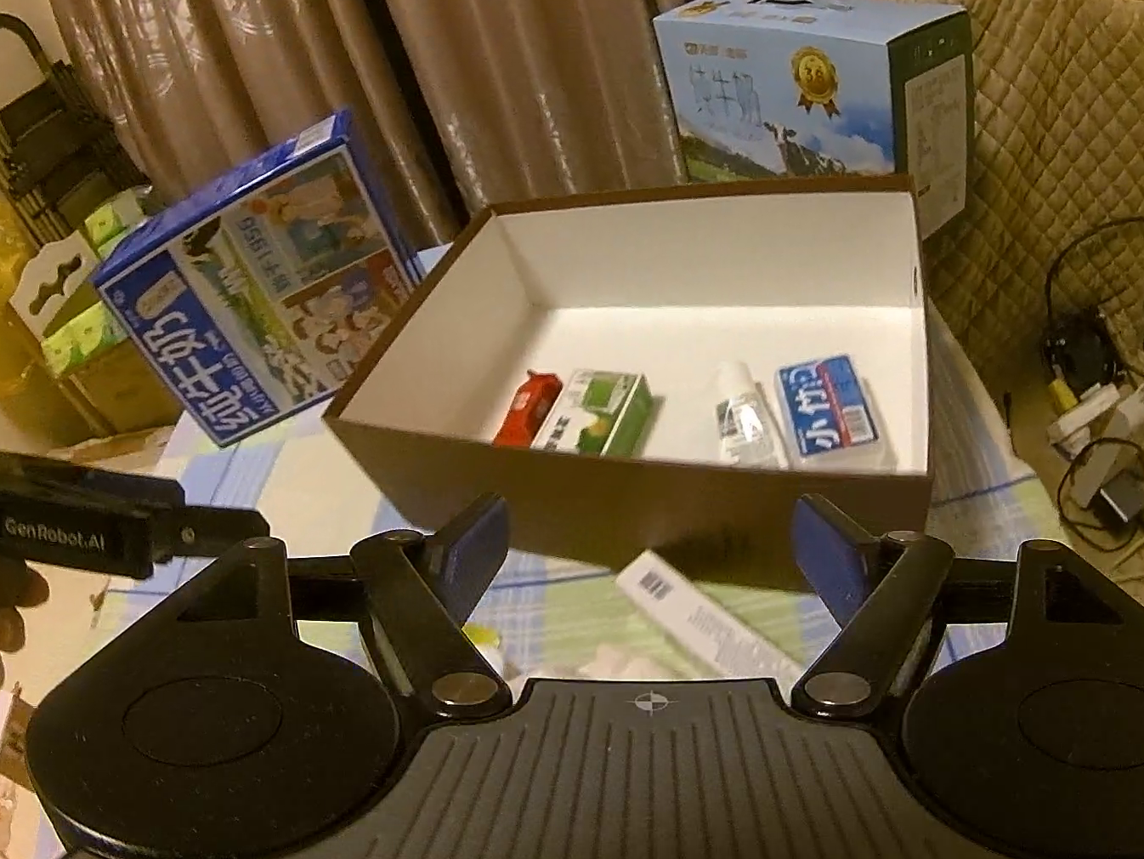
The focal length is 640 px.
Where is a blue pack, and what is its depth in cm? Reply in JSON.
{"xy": [830, 398], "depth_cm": 38.7}
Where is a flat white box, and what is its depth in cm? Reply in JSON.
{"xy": [703, 619], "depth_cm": 29.6}
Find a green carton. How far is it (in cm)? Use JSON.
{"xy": [601, 415], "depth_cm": 42.6}
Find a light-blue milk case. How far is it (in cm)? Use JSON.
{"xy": [813, 88], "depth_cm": 45.8}
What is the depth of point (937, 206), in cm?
49.7
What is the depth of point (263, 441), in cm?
54.1
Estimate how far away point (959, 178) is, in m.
0.504
